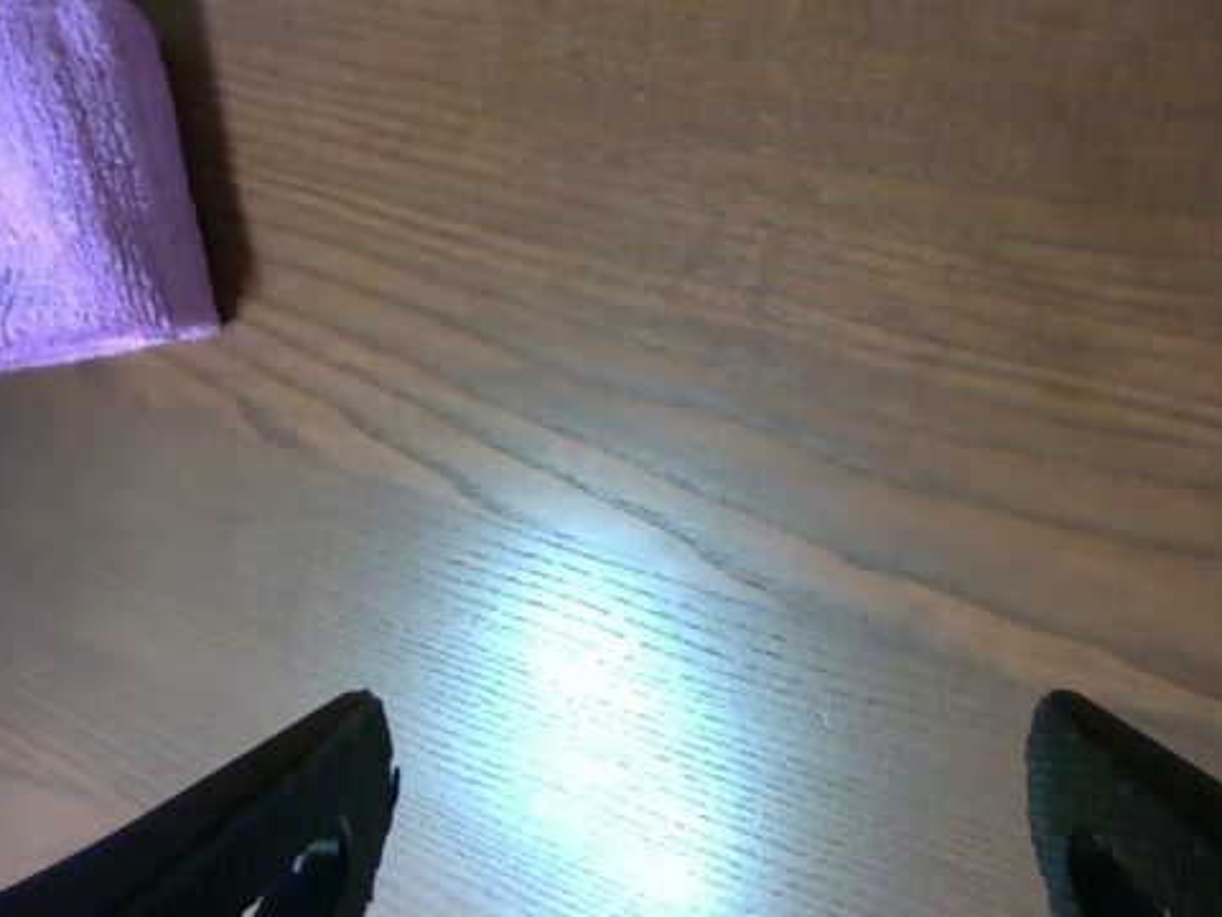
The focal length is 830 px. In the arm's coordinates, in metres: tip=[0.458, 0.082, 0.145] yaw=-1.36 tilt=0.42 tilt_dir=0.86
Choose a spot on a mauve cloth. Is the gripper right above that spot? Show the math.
Mauve cloth: pixel (47, 240)
Where the gripper would land: (835, 524)
Offset right in the image ≈ -0.242 m
Offset up in the image ≈ 0.086 m
Image right, in the arm's axes = (cos(yaw), sin(yaw)) = (cos(-1.36), sin(-1.36)) = (0.209, -0.978)
Image up, in the arm's axes = (-sin(yaw), cos(yaw)) = (0.978, 0.209)
Move = offset right × image right + offset up × image up = -0.242 × (0.209, -0.978) + 0.086 × (0.978, 0.209) = (0.034, 0.255) m
New position = tip + move = (0.458, 0.082) + (0.034, 0.255) = (0.492, 0.337) m
Distance to move = √(0.034² + 0.255²) = 0.257 m
Lined up (within 0.02 m)? 0.257 ≥ 0.02, so no
